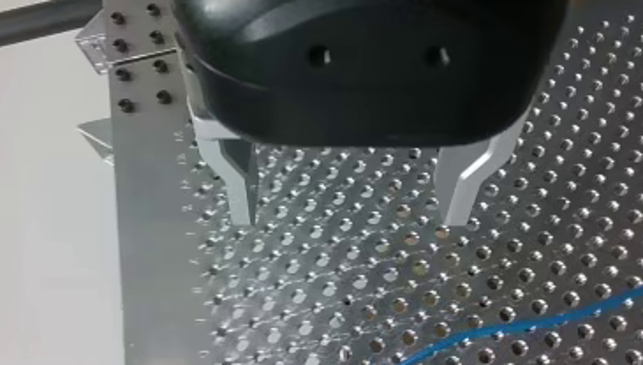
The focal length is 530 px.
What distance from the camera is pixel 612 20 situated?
418 mm

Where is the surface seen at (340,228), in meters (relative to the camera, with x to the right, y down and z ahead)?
(0.013, 0.031, 0.359)

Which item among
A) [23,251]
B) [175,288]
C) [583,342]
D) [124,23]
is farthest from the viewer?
[124,23]

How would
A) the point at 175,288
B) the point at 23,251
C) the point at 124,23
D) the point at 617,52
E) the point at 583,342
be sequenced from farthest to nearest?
the point at 124,23 > the point at 617,52 > the point at 23,251 > the point at 175,288 > the point at 583,342

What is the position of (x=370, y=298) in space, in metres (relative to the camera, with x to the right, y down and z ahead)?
(0.031, 0.073, 0.334)

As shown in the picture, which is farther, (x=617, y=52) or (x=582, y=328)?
(x=617, y=52)

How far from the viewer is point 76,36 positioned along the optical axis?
1.547ft

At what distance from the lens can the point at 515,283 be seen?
0.33 m

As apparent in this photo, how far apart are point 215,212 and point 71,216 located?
0.360ft

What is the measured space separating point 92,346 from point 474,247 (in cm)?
25.1

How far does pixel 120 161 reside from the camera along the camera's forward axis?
0.39 m

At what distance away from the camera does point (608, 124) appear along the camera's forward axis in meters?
0.38

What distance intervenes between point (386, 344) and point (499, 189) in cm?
12.9

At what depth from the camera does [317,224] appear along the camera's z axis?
35.8cm

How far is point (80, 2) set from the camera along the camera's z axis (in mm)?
504

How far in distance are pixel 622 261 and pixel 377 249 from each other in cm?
14.9

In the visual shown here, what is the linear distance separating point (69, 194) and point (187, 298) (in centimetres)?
13.0

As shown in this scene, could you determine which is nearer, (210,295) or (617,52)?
(210,295)

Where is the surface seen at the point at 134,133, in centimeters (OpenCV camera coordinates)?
(-14.0, -3.7, 40.0)

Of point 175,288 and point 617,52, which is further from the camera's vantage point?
point 617,52

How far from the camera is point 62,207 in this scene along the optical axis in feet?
1.27

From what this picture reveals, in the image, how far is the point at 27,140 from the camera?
418mm

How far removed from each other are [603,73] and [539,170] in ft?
0.32
